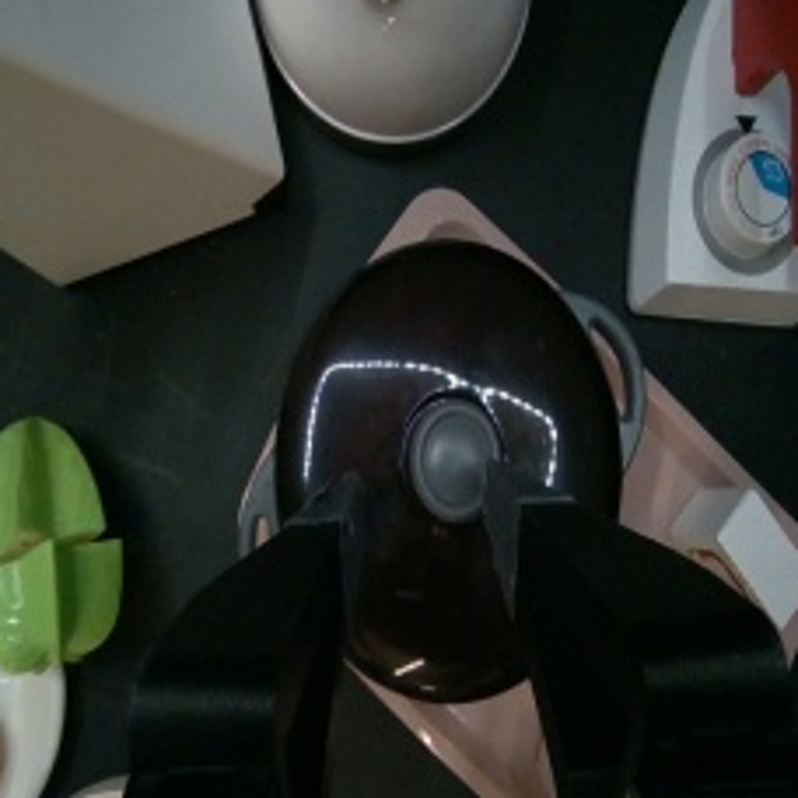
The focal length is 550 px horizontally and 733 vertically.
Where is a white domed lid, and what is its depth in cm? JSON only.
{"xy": [397, 43], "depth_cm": 21.3}
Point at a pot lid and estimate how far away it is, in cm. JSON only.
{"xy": [435, 456], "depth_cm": 15.9}
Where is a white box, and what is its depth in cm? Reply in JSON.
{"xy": [92, 141], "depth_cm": 17.0}
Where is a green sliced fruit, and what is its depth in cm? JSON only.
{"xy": [40, 561], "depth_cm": 19.2}
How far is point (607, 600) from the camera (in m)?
0.082
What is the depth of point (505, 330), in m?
0.175
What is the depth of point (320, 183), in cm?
25.0
